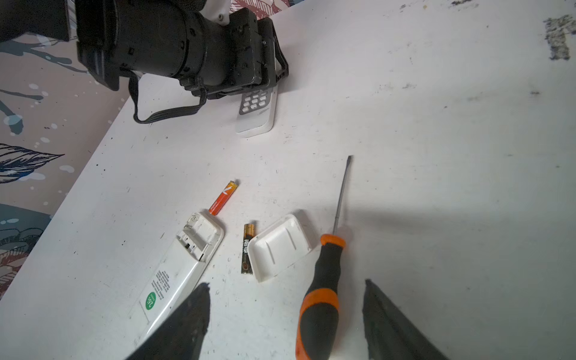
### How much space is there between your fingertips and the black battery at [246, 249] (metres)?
0.104 m, roughly.

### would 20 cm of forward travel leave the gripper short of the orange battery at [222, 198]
Nope.

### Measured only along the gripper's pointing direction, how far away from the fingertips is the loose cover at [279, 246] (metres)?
The loose cover at [279, 246]: 0.077 m.

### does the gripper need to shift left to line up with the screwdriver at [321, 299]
Nope.

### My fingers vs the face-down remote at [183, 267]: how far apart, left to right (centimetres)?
That's 10.2 cm left.

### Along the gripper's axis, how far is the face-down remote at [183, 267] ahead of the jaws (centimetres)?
The face-down remote at [183, 267] is 8.2 cm ahead.

